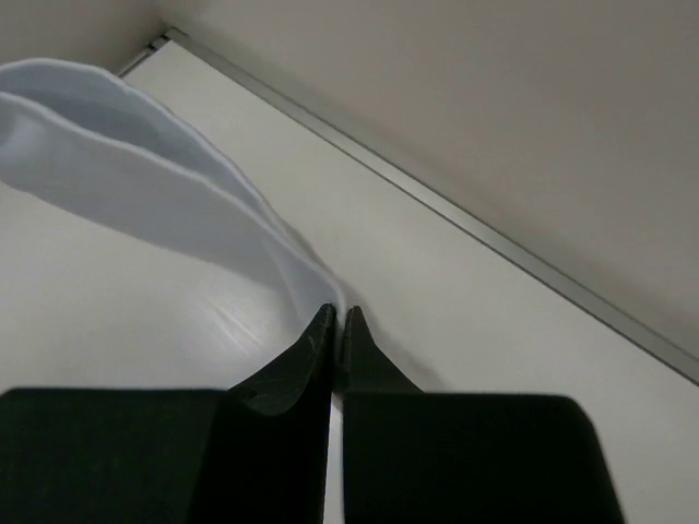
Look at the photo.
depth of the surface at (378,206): 55.6 cm.
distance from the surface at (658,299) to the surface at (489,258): 17.4 cm.
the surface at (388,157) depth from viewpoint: 57.3 cm.
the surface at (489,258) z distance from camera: 51.6 cm.
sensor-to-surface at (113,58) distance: 73.4 cm.
